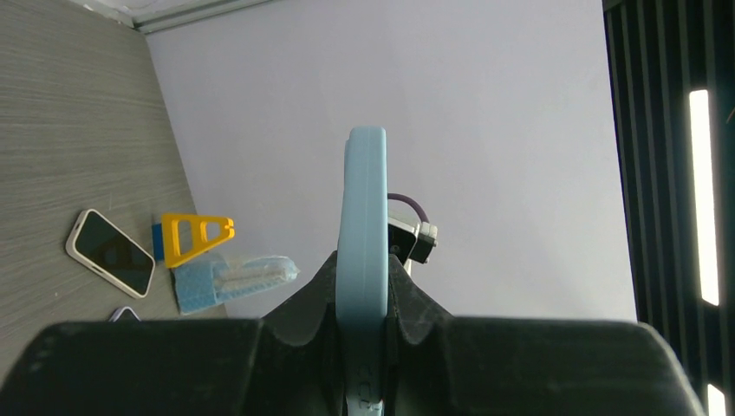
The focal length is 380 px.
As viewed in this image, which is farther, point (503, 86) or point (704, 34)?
point (704, 34)

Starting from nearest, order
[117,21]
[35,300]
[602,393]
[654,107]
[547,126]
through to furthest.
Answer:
1. [602,393]
2. [35,300]
3. [117,21]
4. [547,126]
5. [654,107]

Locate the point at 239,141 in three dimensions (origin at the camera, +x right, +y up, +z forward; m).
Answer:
(-0.283, 0.149, 0.828)

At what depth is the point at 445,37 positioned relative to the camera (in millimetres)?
772

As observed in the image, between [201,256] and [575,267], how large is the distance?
0.81 metres

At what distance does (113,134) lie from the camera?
61.2cm

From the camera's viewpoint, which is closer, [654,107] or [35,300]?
[35,300]

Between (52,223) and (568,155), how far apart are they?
3.001 ft

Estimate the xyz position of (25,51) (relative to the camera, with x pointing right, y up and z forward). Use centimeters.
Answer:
(-44.9, 20.7, 48.7)

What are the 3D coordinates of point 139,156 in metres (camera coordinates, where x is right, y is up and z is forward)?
(-0.410, 0.095, 0.670)

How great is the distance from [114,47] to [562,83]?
87.1 centimetres

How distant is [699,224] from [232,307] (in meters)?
2.48

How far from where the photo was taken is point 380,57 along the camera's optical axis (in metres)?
0.79

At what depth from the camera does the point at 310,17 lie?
774 mm

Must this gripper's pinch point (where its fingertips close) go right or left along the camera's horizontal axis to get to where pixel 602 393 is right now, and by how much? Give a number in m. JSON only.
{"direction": "right", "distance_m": 0.022}

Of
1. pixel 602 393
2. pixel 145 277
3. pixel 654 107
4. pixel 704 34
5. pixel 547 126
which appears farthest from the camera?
pixel 654 107

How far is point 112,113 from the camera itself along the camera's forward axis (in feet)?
2.04

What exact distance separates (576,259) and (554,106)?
1.153ft

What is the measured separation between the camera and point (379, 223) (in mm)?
99

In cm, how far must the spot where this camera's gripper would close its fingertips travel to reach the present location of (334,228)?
71.5

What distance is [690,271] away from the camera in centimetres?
226.3

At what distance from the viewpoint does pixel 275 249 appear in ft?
2.87

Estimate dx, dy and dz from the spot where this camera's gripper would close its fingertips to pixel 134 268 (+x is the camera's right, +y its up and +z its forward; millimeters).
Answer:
(-363, -75, 435)

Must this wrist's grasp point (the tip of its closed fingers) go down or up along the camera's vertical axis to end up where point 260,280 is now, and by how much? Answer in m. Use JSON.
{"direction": "down", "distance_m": 0.115}

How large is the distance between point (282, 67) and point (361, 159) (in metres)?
0.76

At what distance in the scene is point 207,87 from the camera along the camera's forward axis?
807mm

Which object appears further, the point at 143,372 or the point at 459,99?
the point at 459,99
